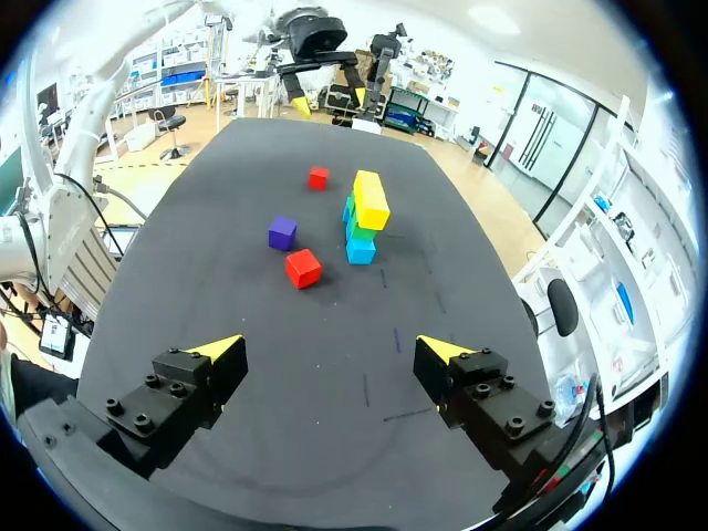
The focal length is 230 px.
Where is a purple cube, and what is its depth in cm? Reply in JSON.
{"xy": [281, 232], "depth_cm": 28.8}
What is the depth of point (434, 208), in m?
0.475
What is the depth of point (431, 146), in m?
3.399
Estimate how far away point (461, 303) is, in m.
0.313
